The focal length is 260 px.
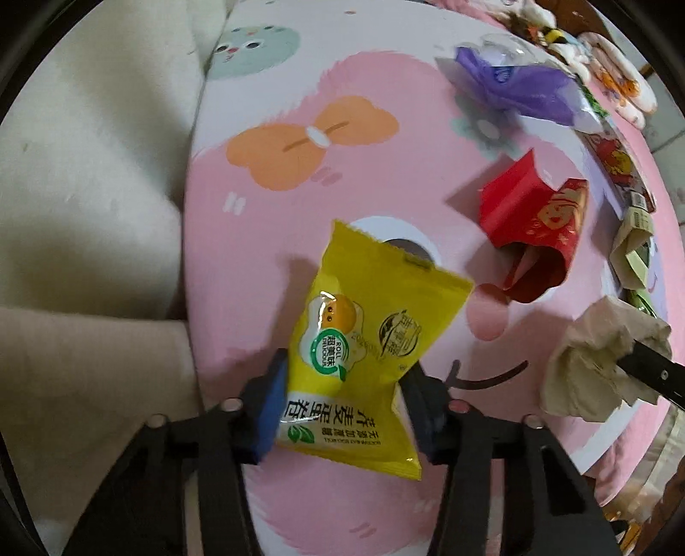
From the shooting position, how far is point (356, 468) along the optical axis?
11.1 centimetres

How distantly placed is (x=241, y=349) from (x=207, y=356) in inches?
0.72

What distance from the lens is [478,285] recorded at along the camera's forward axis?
12.9 cm

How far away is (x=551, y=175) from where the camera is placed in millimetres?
149

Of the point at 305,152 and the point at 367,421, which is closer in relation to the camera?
the point at 367,421

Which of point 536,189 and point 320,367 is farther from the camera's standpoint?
point 536,189

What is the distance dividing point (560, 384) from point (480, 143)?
17.5 cm

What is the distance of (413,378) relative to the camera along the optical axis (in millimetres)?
89

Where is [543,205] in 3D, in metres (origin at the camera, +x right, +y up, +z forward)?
(0.128, 0.053, 0.125)

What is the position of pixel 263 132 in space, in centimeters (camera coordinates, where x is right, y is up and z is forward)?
(-4.5, 9.1, 12.8)

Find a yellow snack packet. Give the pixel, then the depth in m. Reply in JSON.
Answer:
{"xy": [364, 308], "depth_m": 0.099}

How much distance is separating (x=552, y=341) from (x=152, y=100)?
284 millimetres

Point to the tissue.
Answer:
(600,364)

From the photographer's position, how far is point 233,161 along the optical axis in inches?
4.89

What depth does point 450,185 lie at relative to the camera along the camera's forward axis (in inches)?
5.30

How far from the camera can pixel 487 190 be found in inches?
5.40

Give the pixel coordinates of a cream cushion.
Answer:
[86,214]

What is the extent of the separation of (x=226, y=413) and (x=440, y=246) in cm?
12.1

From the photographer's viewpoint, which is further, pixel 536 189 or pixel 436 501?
pixel 536 189

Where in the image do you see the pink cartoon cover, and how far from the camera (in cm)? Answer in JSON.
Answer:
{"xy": [266, 265], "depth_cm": 11.9}

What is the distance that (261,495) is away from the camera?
10.3 centimetres
